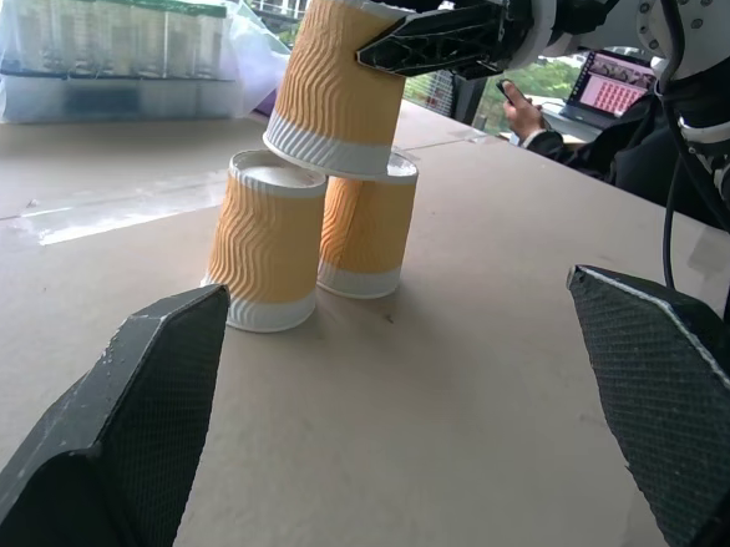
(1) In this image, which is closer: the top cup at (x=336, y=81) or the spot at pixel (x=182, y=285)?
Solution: The top cup at (x=336, y=81) sits closer.
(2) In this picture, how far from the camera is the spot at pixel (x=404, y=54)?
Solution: 23.2cm or so.
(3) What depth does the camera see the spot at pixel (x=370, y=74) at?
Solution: Close to 23.6cm.
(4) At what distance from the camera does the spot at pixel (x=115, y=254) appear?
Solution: 28.8cm, roughly.
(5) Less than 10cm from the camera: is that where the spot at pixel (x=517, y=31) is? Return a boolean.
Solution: false
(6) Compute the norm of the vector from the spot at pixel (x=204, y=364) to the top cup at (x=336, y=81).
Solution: roughly 18.5cm
